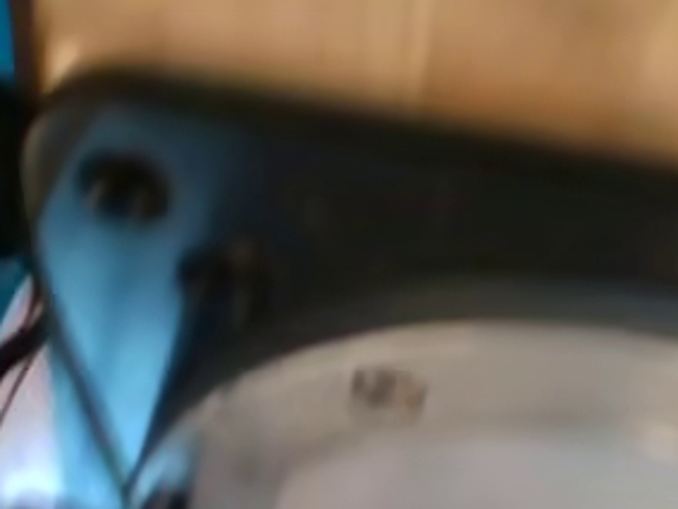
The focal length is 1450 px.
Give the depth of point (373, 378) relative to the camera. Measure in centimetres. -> 16.8 centimetres
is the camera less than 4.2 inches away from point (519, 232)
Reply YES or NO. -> NO
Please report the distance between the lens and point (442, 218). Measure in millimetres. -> 167 millimetres
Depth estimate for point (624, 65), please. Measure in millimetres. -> 155 millimetres
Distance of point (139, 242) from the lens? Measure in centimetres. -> 18.0 centimetres
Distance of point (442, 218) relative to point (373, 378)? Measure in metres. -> 0.020 metres
